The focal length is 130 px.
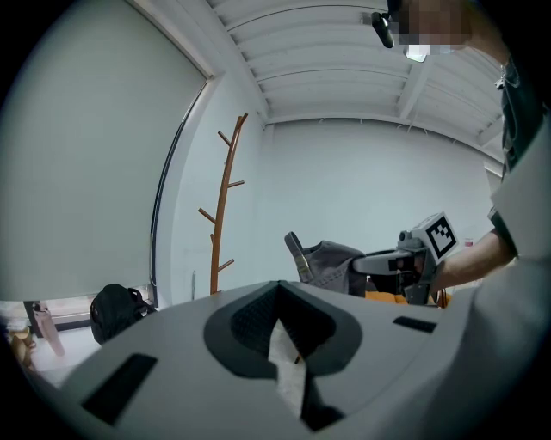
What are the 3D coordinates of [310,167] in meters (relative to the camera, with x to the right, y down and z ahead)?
(0.390, -0.606, 1.389)

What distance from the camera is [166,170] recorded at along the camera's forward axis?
71.2cm

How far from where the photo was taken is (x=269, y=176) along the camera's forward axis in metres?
1.510

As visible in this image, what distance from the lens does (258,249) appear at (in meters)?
1.474

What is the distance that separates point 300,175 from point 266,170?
1.346ft

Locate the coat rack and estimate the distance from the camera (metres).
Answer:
[221, 206], 0.518 metres

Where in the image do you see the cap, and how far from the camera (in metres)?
[331,262], 0.218 metres

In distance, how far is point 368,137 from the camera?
121.5 centimetres

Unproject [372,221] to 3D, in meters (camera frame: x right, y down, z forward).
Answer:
(0.995, 0.010, 1.166)

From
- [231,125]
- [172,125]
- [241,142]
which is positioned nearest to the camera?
[172,125]

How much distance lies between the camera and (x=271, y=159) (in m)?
1.523

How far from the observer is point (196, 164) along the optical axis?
74.2cm

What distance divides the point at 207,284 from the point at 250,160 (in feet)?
4.154

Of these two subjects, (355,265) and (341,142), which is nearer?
(355,265)

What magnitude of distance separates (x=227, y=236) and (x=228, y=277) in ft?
1.271

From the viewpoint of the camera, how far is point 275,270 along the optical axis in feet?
4.646

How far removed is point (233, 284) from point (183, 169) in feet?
3.584

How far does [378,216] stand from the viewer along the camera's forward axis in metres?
1.149

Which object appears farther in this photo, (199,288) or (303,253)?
(199,288)
